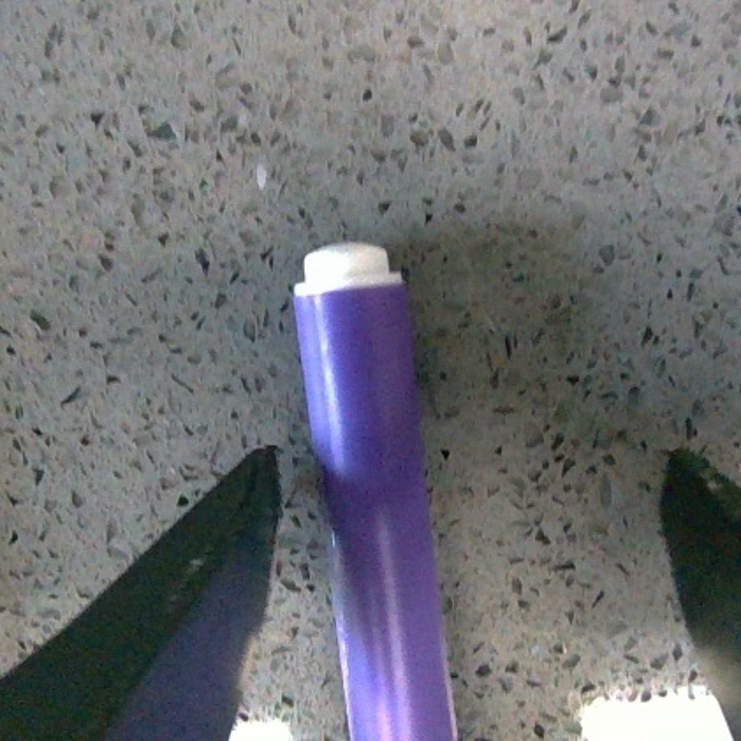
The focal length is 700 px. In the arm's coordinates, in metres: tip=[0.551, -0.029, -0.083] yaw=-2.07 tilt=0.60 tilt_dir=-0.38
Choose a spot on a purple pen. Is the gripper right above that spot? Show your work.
Purple pen: at (351, 301)
Spot straight below the gripper: (460, 474)
Error right in the image ≈ -0.015 m
Error up in the image ≈ 0.024 m
Image right, in the arm's axes = (cos(yaw), sin(yaw)) = (cos(-2.07), sin(-2.07)) = (-0.479, -0.878)
Image up, in the arm's axes = (-sin(yaw), cos(yaw)) = (0.878, -0.479)
Move = error right × image right + error up × image up = -0.015 × (-0.479, -0.878) + 0.024 × (0.878, -0.479) = (0.028, 0.002) m
Goal = tip + move = (0.551, -0.029) + (0.028, 0.002) = (0.579, -0.027) m
Distance to move = √(0.028² + 0.002²) = 0.028 m
Lined up (within 0.02 m)? 0.028 ≥ 0.02, so no
